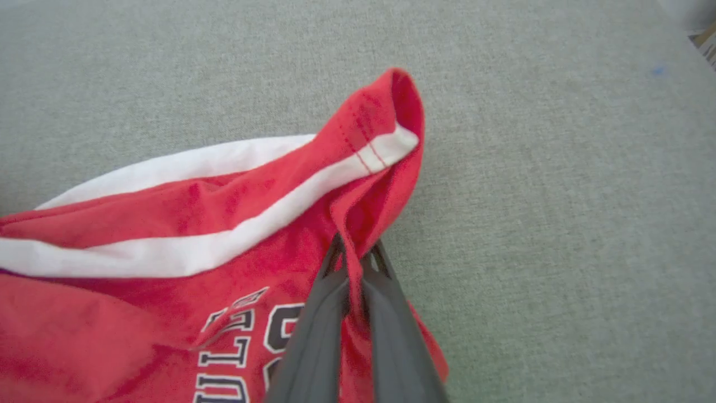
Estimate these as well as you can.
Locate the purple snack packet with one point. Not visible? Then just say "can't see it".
can't see it
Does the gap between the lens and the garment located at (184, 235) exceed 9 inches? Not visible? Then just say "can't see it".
No.
